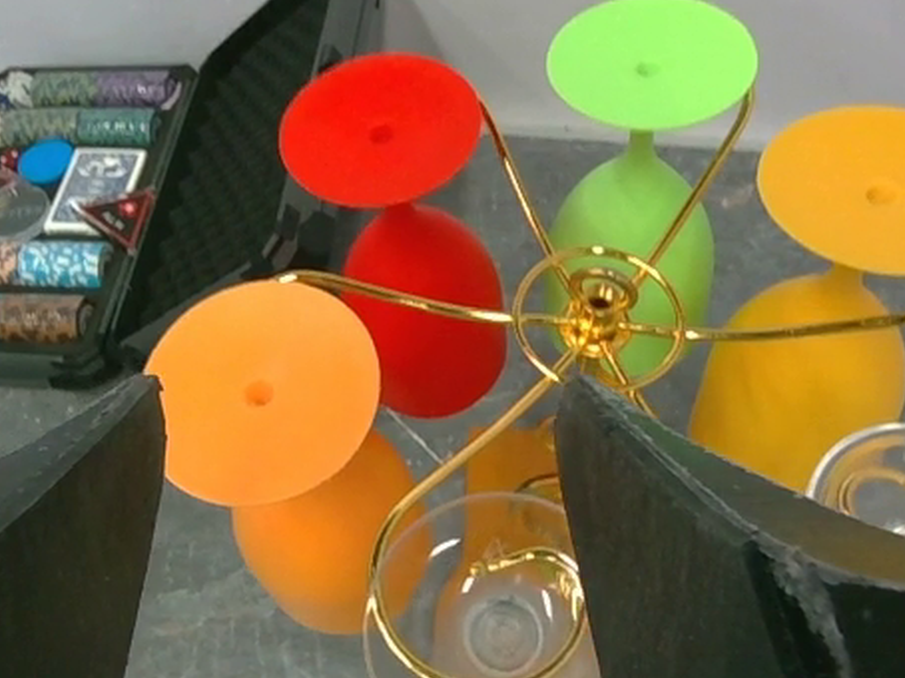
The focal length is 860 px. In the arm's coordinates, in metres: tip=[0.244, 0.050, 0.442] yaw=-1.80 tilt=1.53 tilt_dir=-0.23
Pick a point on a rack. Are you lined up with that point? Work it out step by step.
Rack: pixel (601, 312)
Where the gripper would land if it went straight down: (408, 582)
Offset right in the image ≈ 0.065 m
Offset up in the image ≈ 0.087 m
Image right, in the arm's axes = (cos(yaw), sin(yaw)) = (cos(-1.80), sin(-1.80)) = (-0.227, -0.974)
Image up, in the arm's axes = (-sin(yaw), cos(yaw)) = (0.974, -0.227)
Move = offset right × image right + offset up × image up = 0.065 × (-0.227, -0.974) + 0.087 × (0.974, -0.227) = (0.070, -0.083) m
New position = tip + move = (0.244, 0.050) + (0.070, -0.083) = (0.314, -0.033) m
Distance to move = √(0.070² + (-0.083)²) = 0.109 m
Lined up (within 0.02 m)? 0.109 ≥ 0.02, so no
